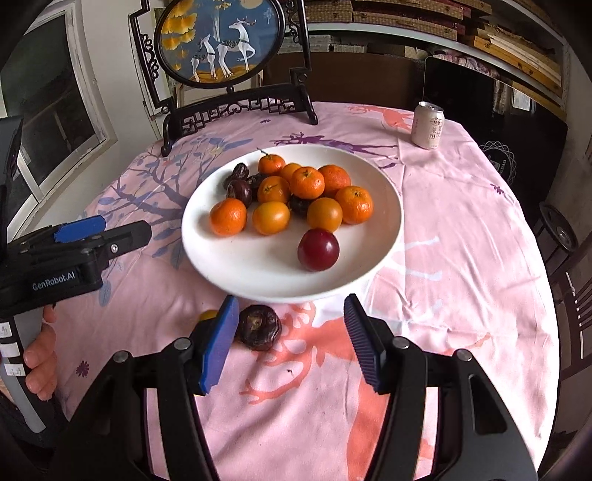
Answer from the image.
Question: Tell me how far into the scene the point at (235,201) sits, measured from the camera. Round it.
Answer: 24 centimeters

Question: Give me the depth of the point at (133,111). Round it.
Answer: 97 centimeters

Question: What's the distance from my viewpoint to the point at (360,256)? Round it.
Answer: 22 centimeters

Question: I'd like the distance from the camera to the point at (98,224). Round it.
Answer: 16 centimeters

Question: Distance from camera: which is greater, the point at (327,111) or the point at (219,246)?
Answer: the point at (327,111)

